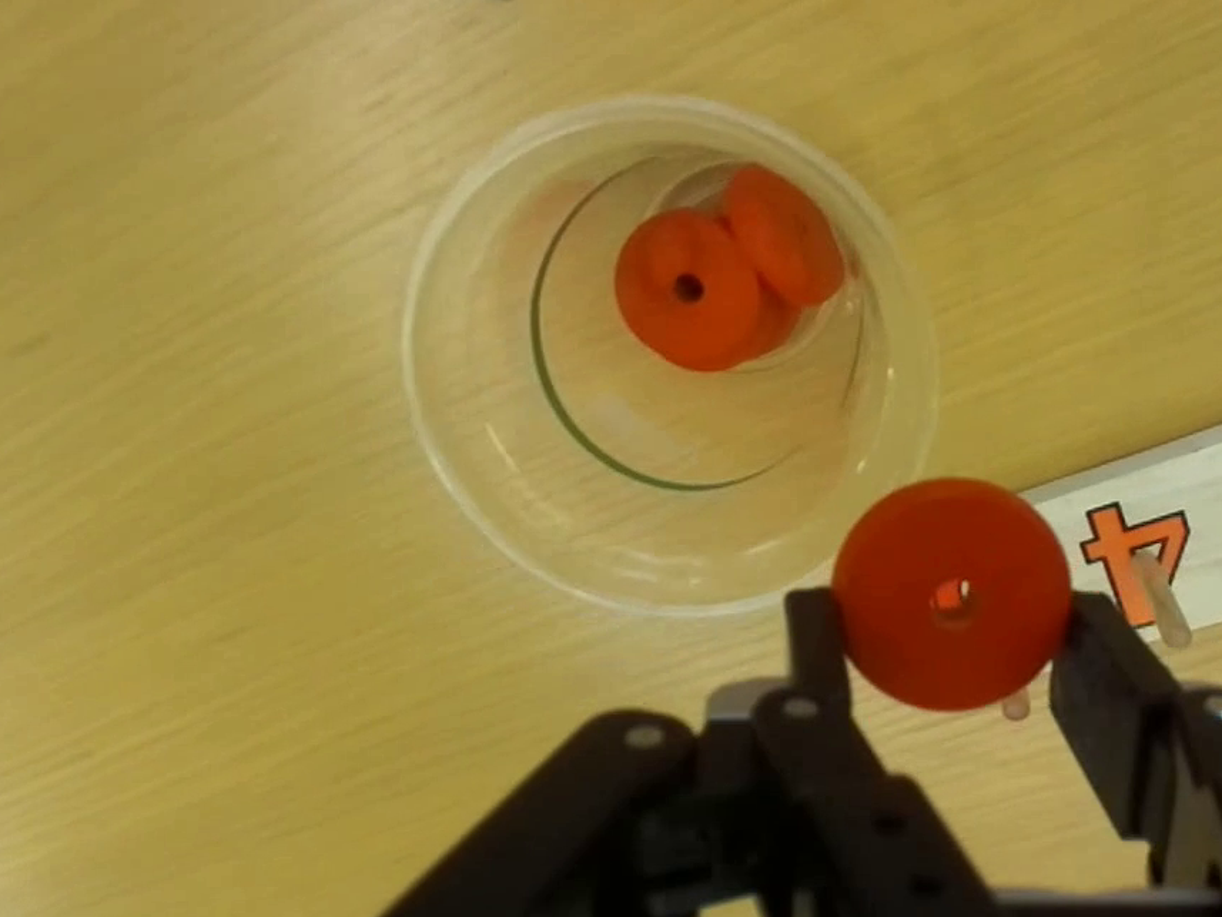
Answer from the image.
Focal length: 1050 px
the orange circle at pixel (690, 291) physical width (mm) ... 34
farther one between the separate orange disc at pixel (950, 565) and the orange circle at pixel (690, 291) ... orange circle
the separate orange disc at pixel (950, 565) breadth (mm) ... 35
